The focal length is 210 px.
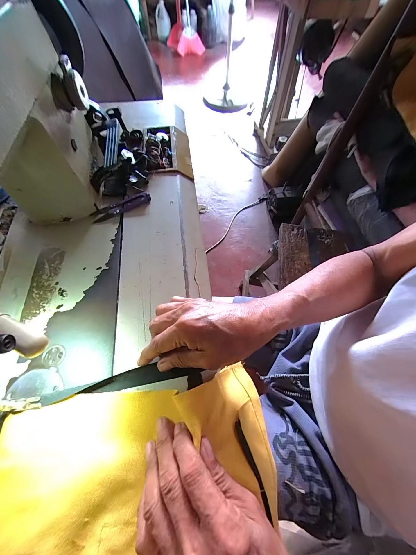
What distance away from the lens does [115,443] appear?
0.693 ft

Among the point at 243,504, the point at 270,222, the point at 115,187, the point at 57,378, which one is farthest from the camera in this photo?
the point at 270,222

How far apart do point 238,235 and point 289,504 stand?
116.3 centimetres

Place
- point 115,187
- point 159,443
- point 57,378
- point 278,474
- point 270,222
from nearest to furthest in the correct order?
point 159,443, point 57,378, point 278,474, point 115,187, point 270,222

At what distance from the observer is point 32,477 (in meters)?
0.197

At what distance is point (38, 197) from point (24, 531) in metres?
0.365

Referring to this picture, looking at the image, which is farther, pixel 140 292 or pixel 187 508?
pixel 140 292

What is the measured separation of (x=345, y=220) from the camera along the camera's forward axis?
2.478 ft

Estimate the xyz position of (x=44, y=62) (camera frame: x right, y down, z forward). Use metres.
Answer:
(-0.198, -0.259, 0.258)

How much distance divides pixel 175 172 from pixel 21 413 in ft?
1.344

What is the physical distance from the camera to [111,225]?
1.141 feet

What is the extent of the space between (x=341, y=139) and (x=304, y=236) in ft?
1.099

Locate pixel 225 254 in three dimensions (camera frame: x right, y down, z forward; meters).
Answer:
(0.099, -0.130, 1.227)

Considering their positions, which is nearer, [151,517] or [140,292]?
[151,517]

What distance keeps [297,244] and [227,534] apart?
687mm

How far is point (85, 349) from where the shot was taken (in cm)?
25.8

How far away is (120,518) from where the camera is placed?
0.189 m

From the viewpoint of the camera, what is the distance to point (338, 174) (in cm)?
80.7

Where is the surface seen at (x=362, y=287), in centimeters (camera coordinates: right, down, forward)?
(20.4, 1.4, 28.4)

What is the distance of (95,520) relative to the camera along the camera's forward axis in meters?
0.187

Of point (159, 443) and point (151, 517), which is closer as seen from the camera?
point (151, 517)

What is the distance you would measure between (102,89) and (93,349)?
1.292 meters

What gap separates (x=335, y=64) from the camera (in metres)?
0.769
